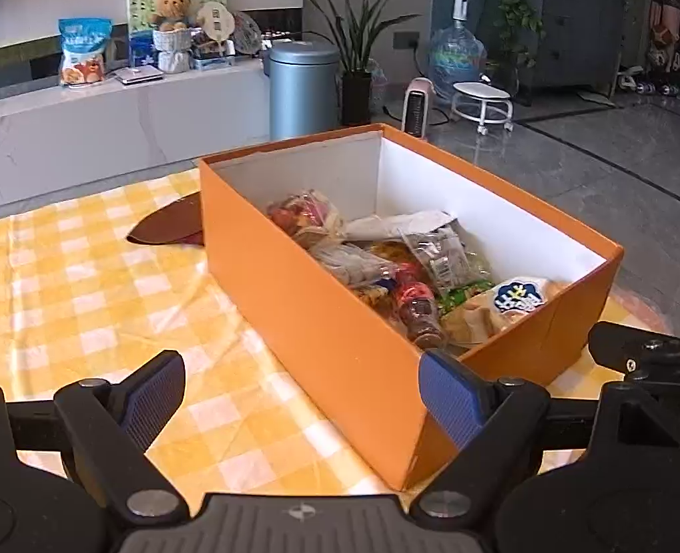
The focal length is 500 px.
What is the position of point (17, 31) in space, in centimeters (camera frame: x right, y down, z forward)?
(-107.8, -81.3, 126.9)

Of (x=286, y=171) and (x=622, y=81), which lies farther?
(x=622, y=81)

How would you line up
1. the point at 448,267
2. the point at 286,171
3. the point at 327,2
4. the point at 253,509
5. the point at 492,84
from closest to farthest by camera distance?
the point at 253,509 < the point at 448,267 < the point at 286,171 < the point at 327,2 < the point at 492,84

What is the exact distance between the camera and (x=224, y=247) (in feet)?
1.345

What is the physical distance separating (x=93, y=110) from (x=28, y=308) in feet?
3.985

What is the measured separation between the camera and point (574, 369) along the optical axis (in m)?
0.379

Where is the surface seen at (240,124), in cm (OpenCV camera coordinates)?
(-35.1, -53.9, 169.5)

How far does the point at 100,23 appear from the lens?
1.406 metres

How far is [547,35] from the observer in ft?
7.637

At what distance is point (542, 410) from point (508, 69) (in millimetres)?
2389

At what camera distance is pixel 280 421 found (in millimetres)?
332

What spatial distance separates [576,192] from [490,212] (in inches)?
55.62

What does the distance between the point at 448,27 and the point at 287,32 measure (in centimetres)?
92.6

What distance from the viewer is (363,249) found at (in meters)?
0.460

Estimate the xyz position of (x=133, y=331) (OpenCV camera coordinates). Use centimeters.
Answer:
(-17.1, 4.8, 39.1)

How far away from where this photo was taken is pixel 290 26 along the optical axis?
1.857 metres

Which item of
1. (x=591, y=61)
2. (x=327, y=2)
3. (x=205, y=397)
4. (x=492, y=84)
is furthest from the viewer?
(x=591, y=61)

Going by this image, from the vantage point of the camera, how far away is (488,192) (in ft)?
1.388

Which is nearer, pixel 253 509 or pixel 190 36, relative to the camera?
pixel 253 509

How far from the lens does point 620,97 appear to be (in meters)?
3.064

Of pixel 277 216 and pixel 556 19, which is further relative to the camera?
pixel 556 19

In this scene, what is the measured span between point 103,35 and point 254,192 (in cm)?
142.0

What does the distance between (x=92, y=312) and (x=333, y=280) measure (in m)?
0.253
